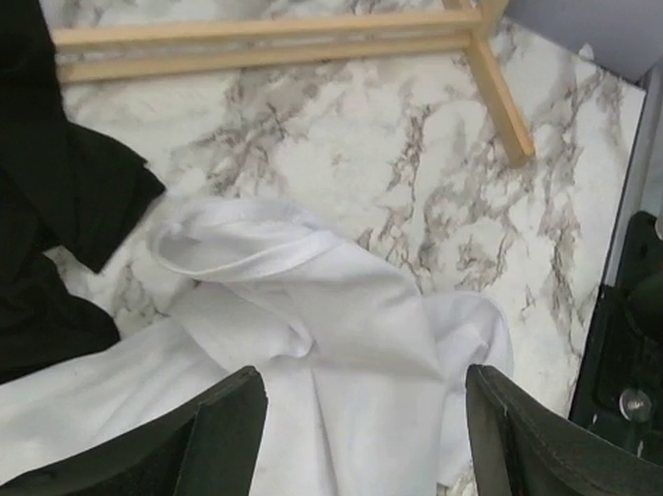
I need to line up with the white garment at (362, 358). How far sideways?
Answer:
left by 10 mm
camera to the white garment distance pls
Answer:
359 mm
